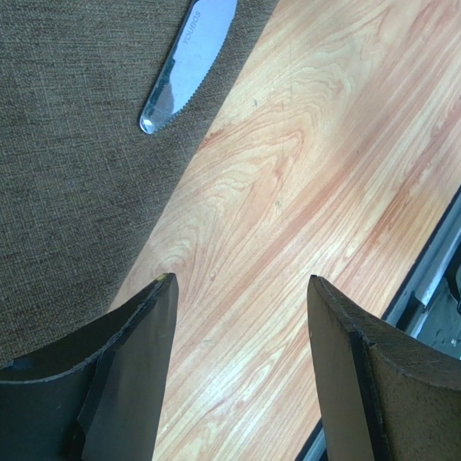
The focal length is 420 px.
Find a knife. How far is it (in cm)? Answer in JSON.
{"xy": [205, 48], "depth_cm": 18.2}
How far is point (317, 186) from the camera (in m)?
0.253
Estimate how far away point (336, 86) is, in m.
0.255
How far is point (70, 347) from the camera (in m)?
0.082
